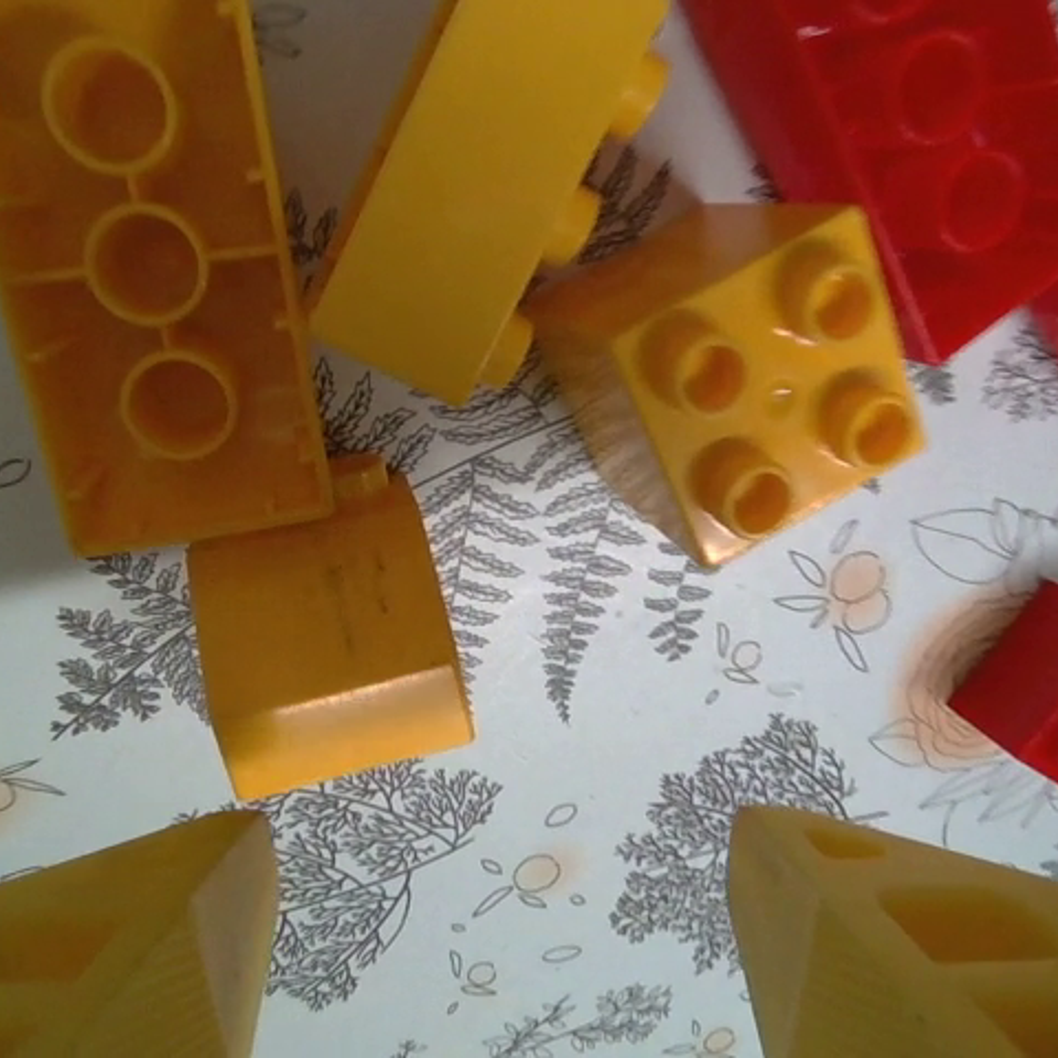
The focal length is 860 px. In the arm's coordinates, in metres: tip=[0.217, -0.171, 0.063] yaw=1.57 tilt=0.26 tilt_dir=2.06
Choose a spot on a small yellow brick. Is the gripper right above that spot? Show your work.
Small yellow brick: pixel (329, 642)
Spot straight below the gripper: (467, 741)
Gap right in the picture ≈ -0.017 m
Gap up in the picture ≈ 0.015 m
Picture right, in the arm's axes = (cos(yaw), sin(yaw)) = (cos(1.57), sin(1.57)) = (0.001, 1.000)
Picture up, in the arm's axes = (-sin(yaw), cos(yaw)) = (-1.000, 0.001)
Move = gap right · picture right + gap up · picture up = -0.017 · (0.001, 1.000) + 0.015 · (-1.000, 0.001) = (-0.015, -0.017) m
Goal = tip + move = (0.217, -0.171) + (-0.015, -0.017) = (0.202, -0.188) m
Distance to move = √((-0.015)² + (-0.017)²) = 0.023 m
Lined up (within 0.02 m)? 0.023 ≥ 0.02, so no
